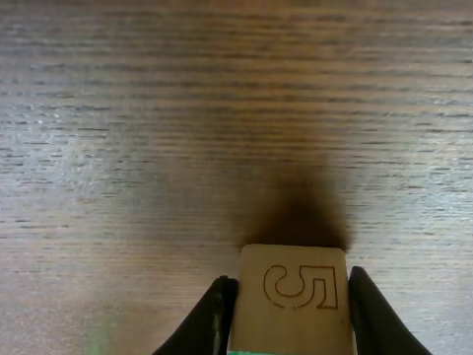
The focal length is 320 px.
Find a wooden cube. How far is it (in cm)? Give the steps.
Position in the image: (293, 319)
Edges: (237, 299), (347, 300)
Apparent size = sqrt((347 - 237)**2 + (300 - 299)**2) = 110 px
True size ~ 2.7 cm
Depth = focal length * true size / apparent size = 320 * 2.7 / 110 = 7.9 cm
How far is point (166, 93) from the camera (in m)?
0.064
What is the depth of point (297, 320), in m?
0.077
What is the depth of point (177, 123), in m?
0.069
